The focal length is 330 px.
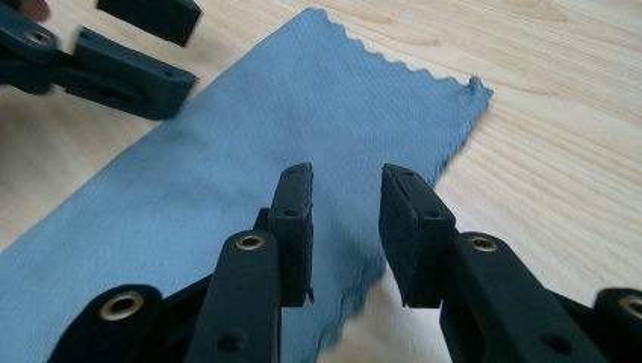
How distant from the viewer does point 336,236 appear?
129 millimetres

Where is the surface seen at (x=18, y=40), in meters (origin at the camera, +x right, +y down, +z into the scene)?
(-0.088, -0.041, 0.096)

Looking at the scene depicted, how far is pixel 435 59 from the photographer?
0.586 ft

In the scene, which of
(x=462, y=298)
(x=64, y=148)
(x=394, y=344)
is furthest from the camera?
(x=64, y=148)

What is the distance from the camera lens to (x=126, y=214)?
0.139 metres

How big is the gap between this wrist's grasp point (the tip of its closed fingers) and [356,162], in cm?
3.8

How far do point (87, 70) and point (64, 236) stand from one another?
0.071 meters

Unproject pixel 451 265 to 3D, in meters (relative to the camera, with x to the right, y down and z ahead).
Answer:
(0.027, 0.017, 0.067)

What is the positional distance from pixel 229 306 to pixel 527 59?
19.4 cm

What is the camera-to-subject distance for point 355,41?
0.191m

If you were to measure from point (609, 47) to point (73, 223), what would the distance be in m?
0.275

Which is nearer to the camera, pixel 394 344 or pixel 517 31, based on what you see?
pixel 394 344

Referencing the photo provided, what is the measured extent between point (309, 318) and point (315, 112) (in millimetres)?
96

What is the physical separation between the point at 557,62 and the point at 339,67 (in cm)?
11.4

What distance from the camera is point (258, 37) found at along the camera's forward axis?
7.84 inches

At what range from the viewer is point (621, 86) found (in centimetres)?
16.0

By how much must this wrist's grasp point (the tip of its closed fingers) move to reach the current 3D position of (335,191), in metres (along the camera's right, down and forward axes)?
(-0.003, -0.002, 0.028)

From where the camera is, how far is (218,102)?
0.167 metres

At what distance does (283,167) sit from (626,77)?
0.175 meters

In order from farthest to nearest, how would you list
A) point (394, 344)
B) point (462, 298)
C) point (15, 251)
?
point (15, 251), point (394, 344), point (462, 298)

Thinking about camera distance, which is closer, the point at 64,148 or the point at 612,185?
the point at 612,185

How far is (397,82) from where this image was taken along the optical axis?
171 millimetres

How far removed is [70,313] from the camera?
0.108 m

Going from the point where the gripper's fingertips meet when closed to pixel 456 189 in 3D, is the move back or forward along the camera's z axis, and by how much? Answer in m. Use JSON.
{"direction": "forward", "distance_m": 0.024}

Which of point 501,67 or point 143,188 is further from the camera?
point 501,67

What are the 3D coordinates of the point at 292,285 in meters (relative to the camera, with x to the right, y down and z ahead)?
(-0.006, 0.022, 0.071)

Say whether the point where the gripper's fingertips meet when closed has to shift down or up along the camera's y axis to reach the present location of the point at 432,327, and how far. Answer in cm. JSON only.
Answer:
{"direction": "down", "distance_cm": 4.3}
